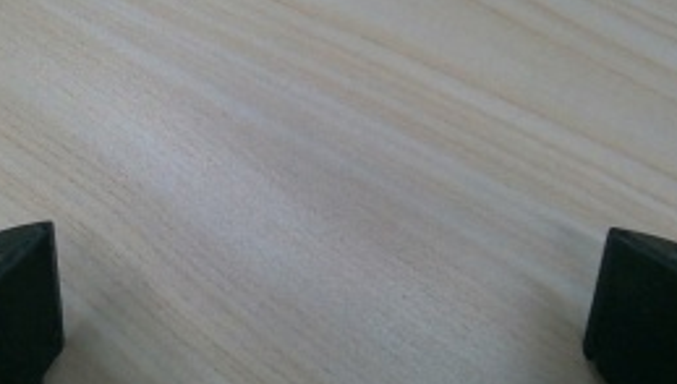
Determine whether the point at (330, 314) is positioned at a distance of less than 6 cm from the camera.
No.
From where this photo was taken, how far away is the point at (132, 239)? (Unit: cm) Roughly is fine.
Around 10 cm.
Does the point at (573, 330) appear deeper in the image than the point at (644, 369)?
Yes.
From the camera, how far is the point at (163, 351)? (Unit: cm) Roughly is fine.
Around 10 cm.
Range to the point at (218, 309)? (Unit: cm) Roughly is fine.
Around 10 cm.
